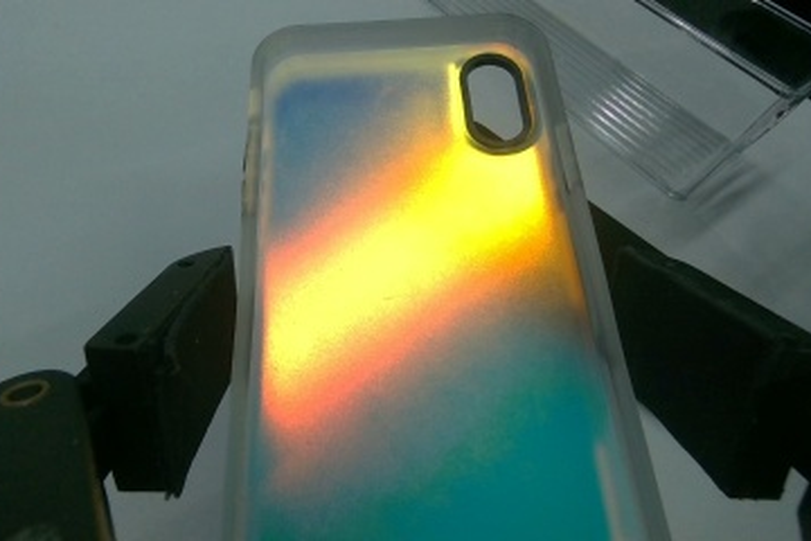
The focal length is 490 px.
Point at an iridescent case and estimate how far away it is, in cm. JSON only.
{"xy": [435, 422], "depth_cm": 7.7}
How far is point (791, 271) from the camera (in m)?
0.25
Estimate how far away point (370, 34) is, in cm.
10.9
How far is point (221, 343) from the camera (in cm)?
8.7
